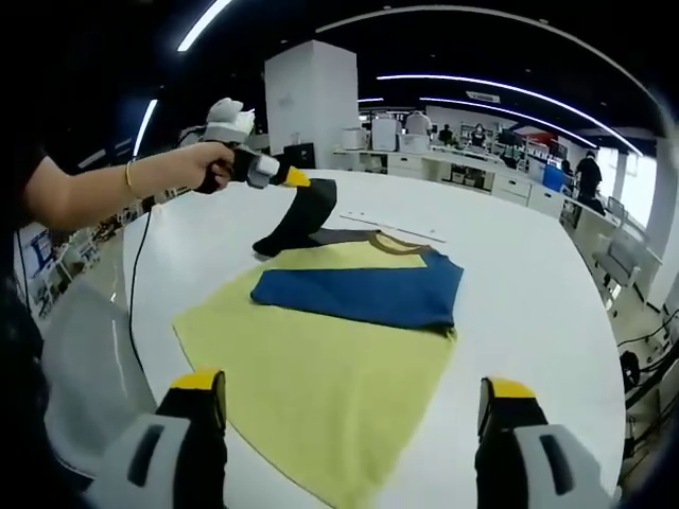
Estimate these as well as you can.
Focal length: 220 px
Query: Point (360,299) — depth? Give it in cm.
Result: 32.1
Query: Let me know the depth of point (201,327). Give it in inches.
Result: 11.1
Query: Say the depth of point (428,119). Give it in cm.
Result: 333.3
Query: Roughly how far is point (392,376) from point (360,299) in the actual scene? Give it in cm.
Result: 12.8
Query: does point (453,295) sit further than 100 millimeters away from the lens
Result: Yes.
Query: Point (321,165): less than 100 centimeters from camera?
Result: No.
